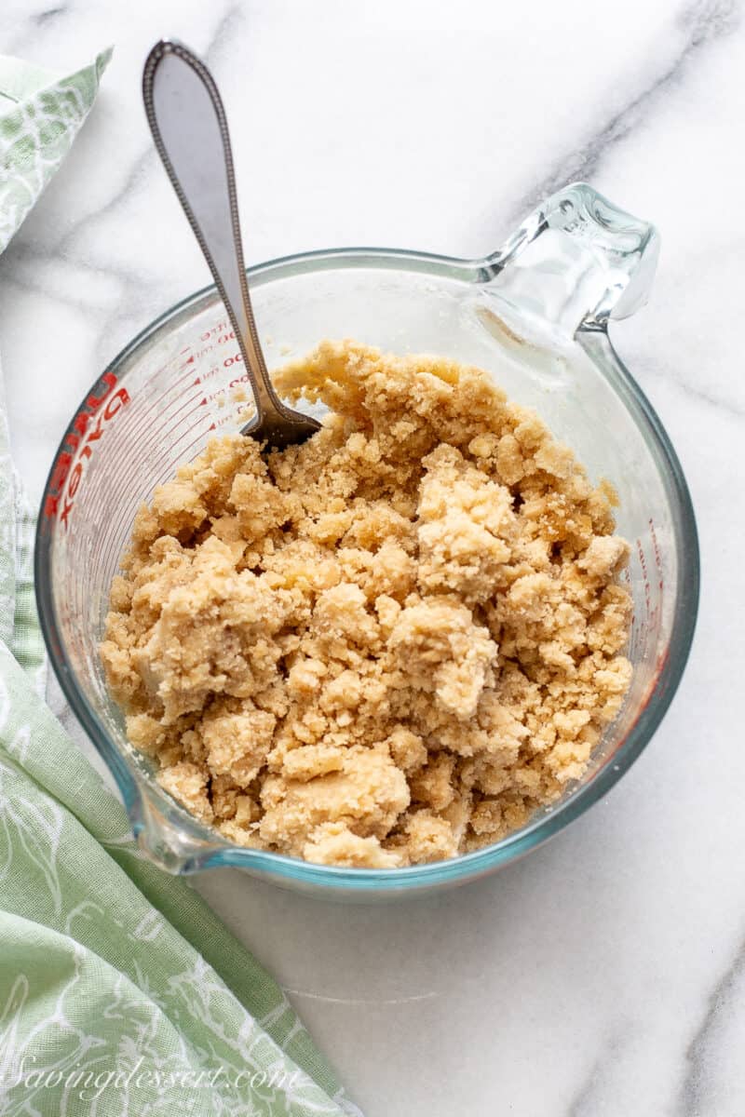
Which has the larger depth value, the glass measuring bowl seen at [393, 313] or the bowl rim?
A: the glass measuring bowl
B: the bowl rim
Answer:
A
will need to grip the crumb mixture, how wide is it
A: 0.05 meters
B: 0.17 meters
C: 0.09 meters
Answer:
B
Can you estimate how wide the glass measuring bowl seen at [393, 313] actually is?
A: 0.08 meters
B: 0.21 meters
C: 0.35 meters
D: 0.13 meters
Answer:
B
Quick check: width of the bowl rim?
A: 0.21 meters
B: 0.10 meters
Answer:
A
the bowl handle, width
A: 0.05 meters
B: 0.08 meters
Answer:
A
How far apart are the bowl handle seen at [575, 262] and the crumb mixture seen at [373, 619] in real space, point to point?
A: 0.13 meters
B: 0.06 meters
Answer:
A
